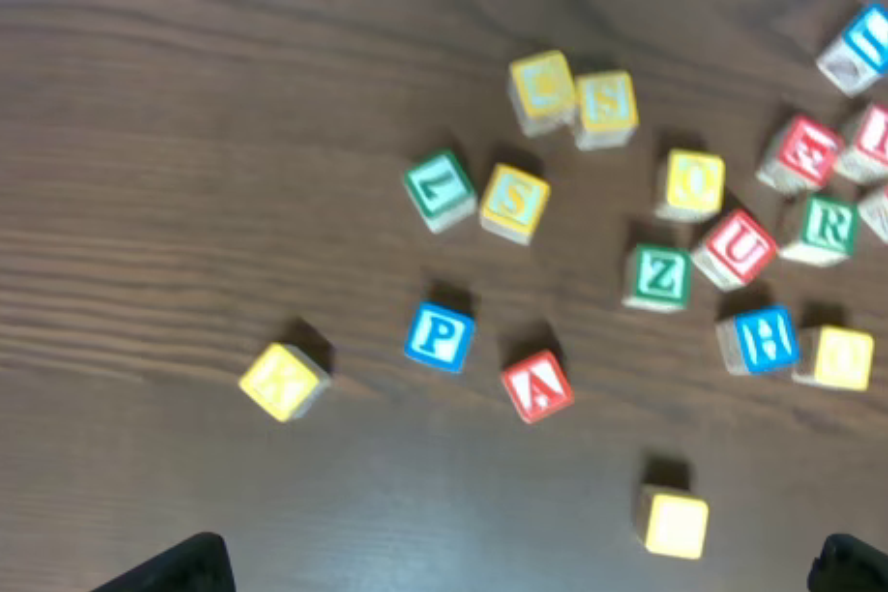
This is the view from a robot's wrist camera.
**If a level laser beam moves downward across the image from its top, which of the yellow cube at pixel (674,509) or the block at pixel (283,380) does it cross first?**
the block

**Picture a shutter sliding down over the image from the top. Which gets covered first: the block at pixel (283,380) or the yellow cube at pixel (674,509)?**
the block

**If the picture were mirrored vertically, on which side of the yellow cube at pixel (674,509) would the block at pixel (283,380) show up, right or left?**
left

**Suppose the block at pixel (283,380) is dragged straight away from the yellow cube at pixel (674,509). Which way does it move in the camera's view, left or right?**
left

